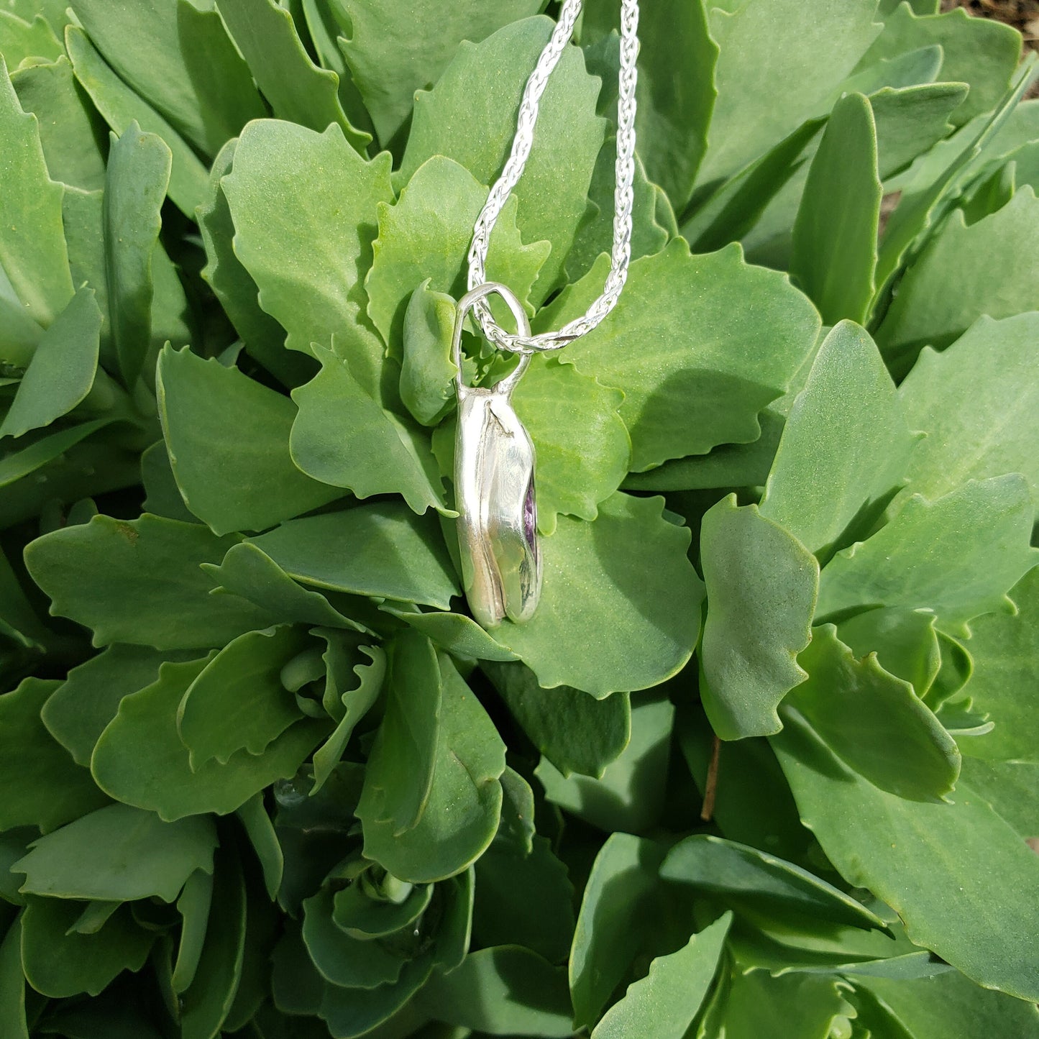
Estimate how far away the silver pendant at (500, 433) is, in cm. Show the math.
Edge pixels: (485, 283), (502, 620)
True size ≈ 3.5 cm
Size in pixels = √((502 − 485)² + (620 − 283)²) = 337 px
Focal length ≈ 2150 px
Depth = focal length × true size ÷ size in pixels = 2150 × 3.5 ÷ 337 = 22.3 cm
